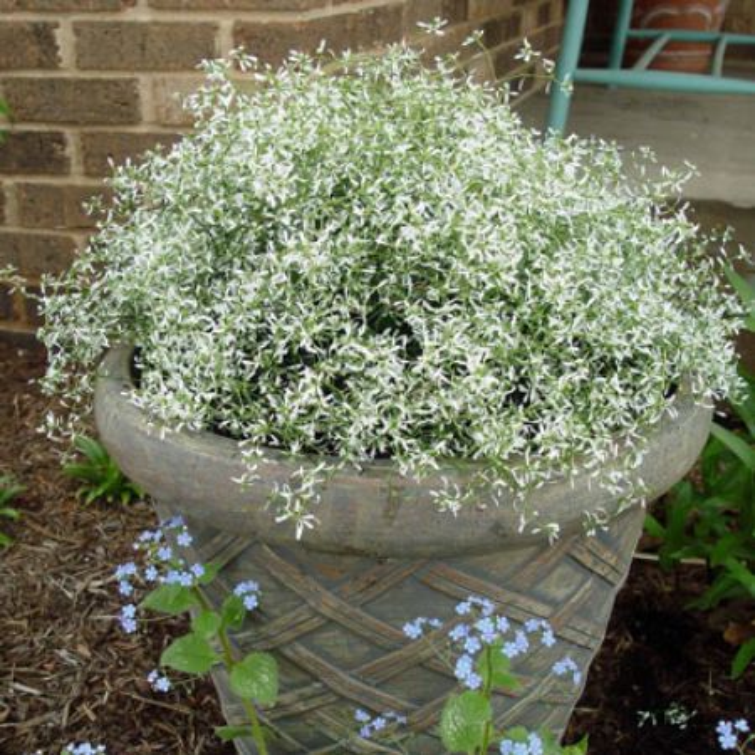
Prompt: How much jaw opening does the green leaf at pixel (190,655) require? In mm, please.
Response: Approximately 33 mm.

Prompt: What's your best estimate of how long the planter rim is? In mm, please.
Response: Best guess, 434 mm.

Prompt: Give me the direct distance from the planter rim at pixel (366,489) to the euphorbia plant at pixel (393,282). In mm, please.
Response: About 176 mm apart.

Prompt: Whats the length of the euphorbia plant at pixel (393,282)
In mm, please.
Response: Probably 567 mm.

Prompt: Judging from the image, how far is the green leaf at pixel (190,655) from the broad green leaf at pixel (255,678)? In mm, please.
Response: That's roughly 59 mm.

